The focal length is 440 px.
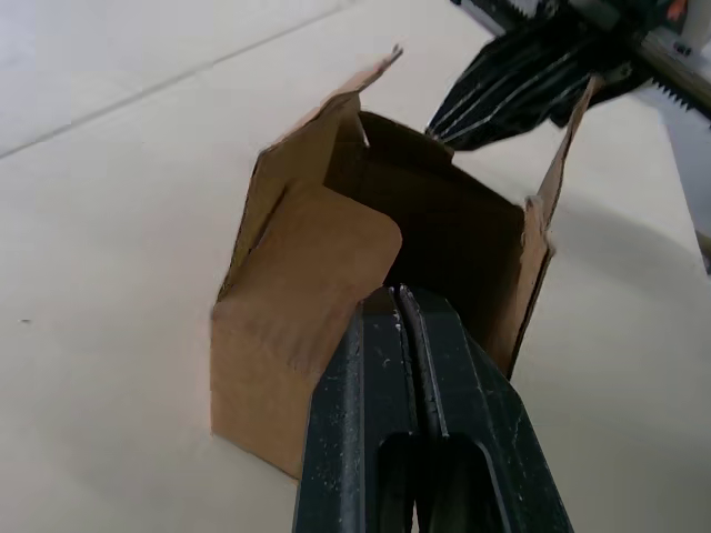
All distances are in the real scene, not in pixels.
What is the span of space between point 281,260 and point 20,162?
16.9cm

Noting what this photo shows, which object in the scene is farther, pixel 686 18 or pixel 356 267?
pixel 686 18

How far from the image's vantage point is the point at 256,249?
0.342ft

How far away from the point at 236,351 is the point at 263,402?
0.060 ft

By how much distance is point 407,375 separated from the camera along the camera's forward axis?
2.49 inches

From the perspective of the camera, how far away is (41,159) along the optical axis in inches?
7.92

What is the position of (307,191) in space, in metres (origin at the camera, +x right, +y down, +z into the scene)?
(-0.013, -0.020, 0.116)

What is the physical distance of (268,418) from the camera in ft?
0.39

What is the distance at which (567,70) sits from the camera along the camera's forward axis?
0.491ft

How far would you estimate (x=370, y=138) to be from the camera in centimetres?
15.2

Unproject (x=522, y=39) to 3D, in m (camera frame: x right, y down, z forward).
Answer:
(0.059, -0.080, 0.152)

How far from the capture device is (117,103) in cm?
24.6

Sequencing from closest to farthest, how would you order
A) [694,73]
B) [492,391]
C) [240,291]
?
[492,391] → [240,291] → [694,73]

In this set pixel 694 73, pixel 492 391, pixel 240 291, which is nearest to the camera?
pixel 492 391

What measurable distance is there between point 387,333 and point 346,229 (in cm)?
4.7

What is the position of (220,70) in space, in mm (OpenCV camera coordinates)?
(-93, -135, 300)

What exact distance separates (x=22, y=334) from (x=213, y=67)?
22.4 centimetres

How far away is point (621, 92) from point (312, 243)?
0.450 feet

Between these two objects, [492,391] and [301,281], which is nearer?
[492,391]

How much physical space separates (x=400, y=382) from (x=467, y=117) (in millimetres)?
111

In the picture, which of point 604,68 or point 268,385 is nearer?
point 268,385

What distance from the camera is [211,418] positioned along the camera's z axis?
0.13 metres

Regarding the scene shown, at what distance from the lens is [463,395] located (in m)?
0.06
